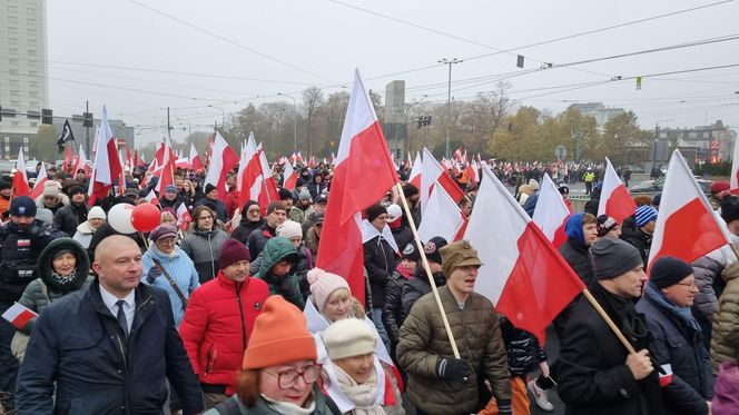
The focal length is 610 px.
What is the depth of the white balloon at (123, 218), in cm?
565.2
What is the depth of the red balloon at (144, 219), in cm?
541.0
